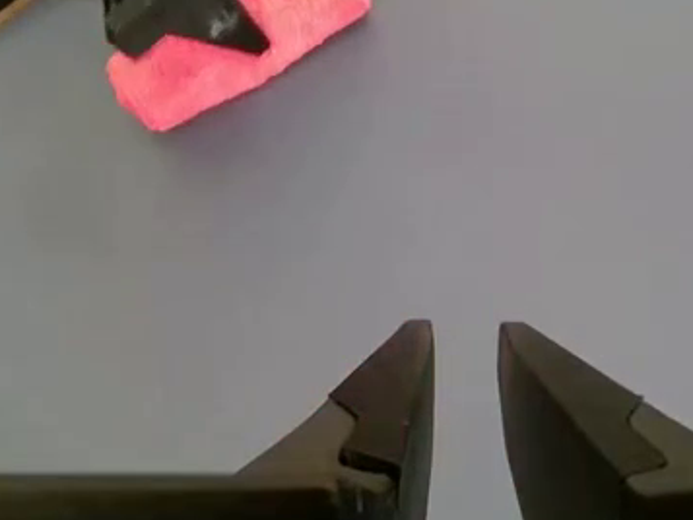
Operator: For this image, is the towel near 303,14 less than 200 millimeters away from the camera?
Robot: Nope
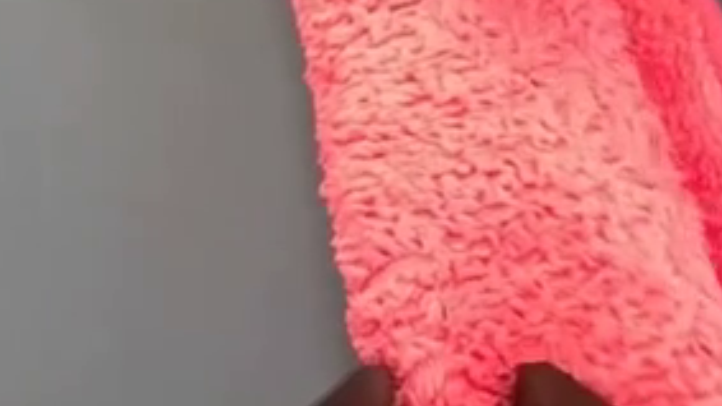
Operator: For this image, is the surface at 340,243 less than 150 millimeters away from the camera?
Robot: Yep
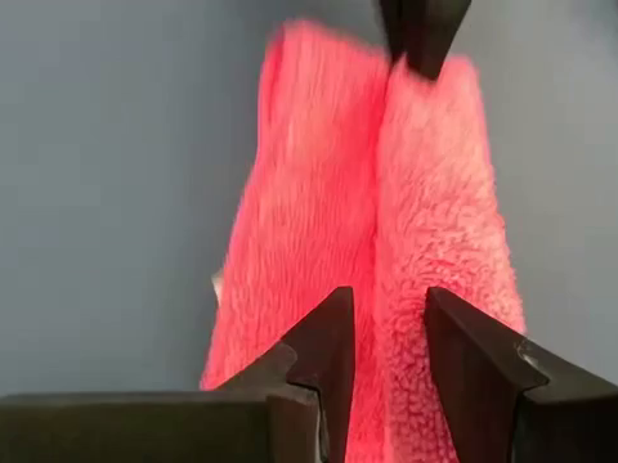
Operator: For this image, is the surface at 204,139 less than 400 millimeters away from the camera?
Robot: Yep
